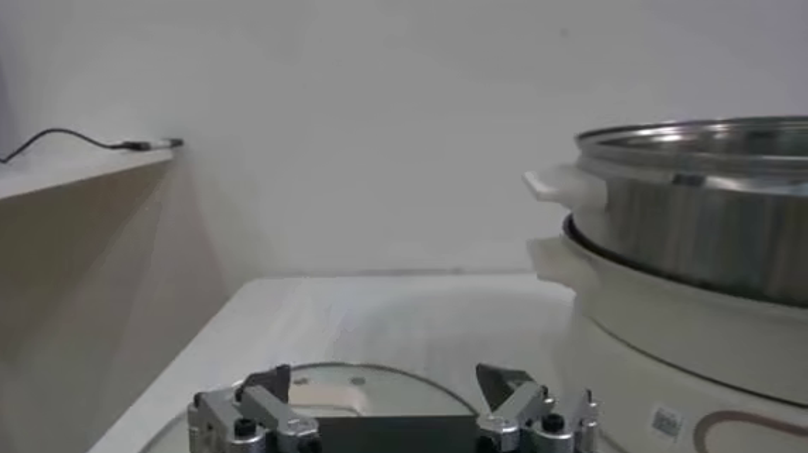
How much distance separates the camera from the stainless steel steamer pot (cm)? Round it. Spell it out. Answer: Twenty-four centimetres
